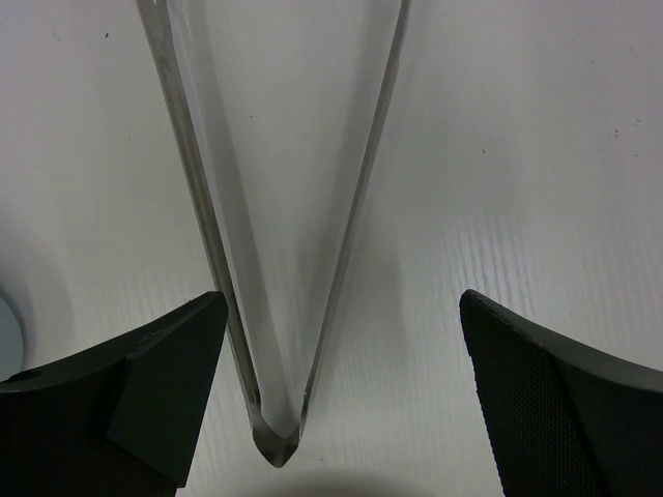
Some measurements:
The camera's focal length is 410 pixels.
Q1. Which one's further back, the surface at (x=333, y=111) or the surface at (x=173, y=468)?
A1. The surface at (x=333, y=111) is further.

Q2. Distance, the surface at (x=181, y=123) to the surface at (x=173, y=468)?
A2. Looks like 155 mm.

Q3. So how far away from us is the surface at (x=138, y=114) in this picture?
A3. Depth: 199 mm.

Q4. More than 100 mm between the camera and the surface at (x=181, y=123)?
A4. yes

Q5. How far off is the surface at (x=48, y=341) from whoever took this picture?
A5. Maybe 204 mm.

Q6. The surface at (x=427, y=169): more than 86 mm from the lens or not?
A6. yes

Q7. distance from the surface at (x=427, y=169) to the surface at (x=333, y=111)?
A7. Roughly 54 mm in a straight line.

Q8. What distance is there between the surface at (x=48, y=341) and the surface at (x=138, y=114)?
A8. Estimated: 124 mm.

